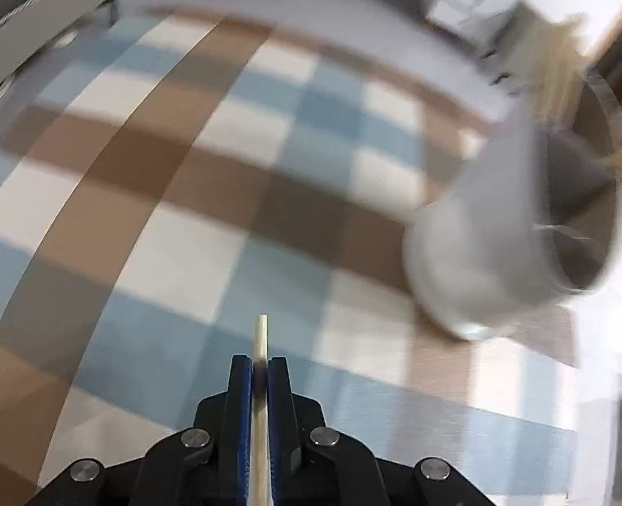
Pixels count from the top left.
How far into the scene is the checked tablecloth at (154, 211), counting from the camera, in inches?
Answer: approx. 8.4 inches
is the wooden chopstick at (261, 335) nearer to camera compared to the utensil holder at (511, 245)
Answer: yes
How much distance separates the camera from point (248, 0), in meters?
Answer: approx. 1.118 meters
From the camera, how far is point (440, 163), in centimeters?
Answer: approx. 33.6 centimeters
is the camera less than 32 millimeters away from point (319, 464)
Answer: no
